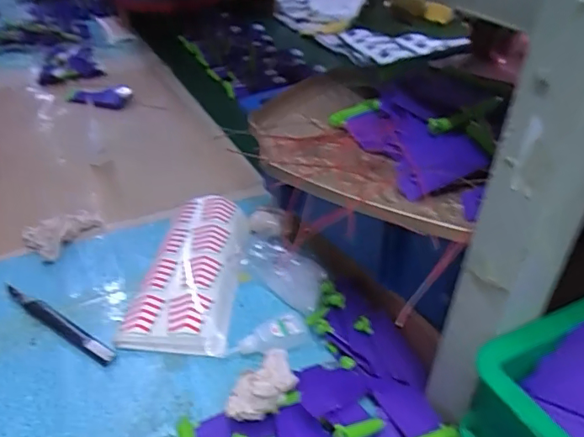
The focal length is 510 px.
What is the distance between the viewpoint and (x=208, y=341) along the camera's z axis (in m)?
0.47

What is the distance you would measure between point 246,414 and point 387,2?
4.132 ft

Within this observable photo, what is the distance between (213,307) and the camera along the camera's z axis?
50.0 centimetres

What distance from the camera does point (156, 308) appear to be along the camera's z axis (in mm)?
501

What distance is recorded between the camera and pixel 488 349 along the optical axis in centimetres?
32.0

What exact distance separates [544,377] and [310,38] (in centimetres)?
103.3

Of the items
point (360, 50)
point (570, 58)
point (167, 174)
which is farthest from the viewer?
point (360, 50)

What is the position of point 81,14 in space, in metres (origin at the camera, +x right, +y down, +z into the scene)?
(-0.504, -0.488, 1.216)

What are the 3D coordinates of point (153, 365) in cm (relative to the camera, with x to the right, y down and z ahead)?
(-12.7, 13.5, 46.6)

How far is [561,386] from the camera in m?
0.32

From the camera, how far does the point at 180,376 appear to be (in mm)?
457

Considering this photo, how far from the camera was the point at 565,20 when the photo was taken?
0.785 ft

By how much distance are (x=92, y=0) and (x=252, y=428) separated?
1.11m

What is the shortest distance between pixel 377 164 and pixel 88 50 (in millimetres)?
820

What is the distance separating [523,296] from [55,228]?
19.67 inches

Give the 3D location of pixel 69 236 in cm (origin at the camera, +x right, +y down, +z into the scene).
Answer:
(-26.1, 2.1, 59.6)

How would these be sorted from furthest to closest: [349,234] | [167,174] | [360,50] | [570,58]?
1. [360,50]
2. [167,174]
3. [349,234]
4. [570,58]

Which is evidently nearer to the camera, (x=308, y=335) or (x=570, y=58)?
(x=570, y=58)

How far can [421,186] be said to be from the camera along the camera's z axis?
0.39 m

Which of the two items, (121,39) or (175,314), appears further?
(121,39)

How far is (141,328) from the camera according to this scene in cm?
48.3

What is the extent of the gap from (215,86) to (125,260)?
48.4cm

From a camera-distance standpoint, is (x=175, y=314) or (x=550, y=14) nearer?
(x=550, y=14)
